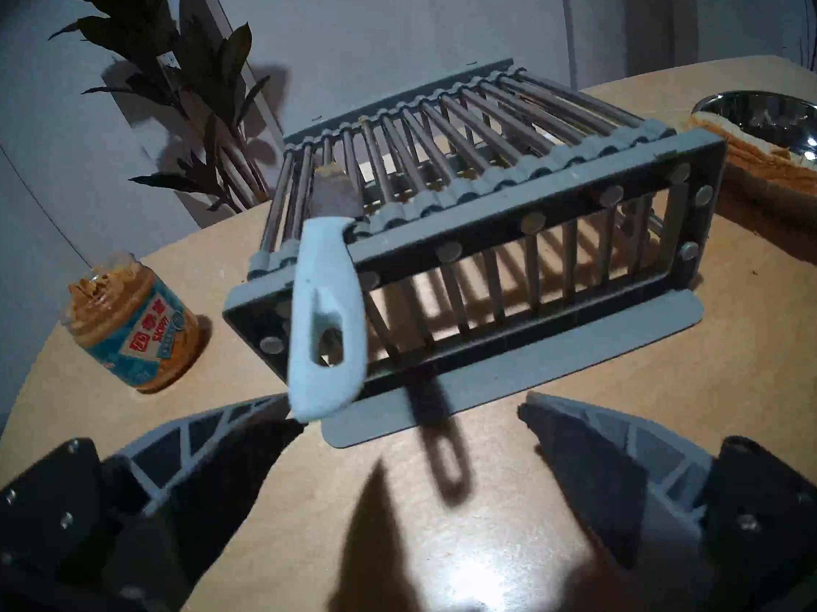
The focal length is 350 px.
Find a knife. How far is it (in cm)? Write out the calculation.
Pixel: (325, 313)
Opposite edges: (293, 290), (362, 295)
Apparent size = sqrt((362 - 293)**2 + (295 - 290)**2) = 69 px
True size ~ 2.0 cm
Distance from the camera = focal length * true size / apparent size = 350 * 2.0 / 69 = 10.1 cm
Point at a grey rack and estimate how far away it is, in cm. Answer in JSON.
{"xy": [487, 204], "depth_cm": 13.2}
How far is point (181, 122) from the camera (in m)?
1.240
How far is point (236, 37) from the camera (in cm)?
105.5
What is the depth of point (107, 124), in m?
1.276
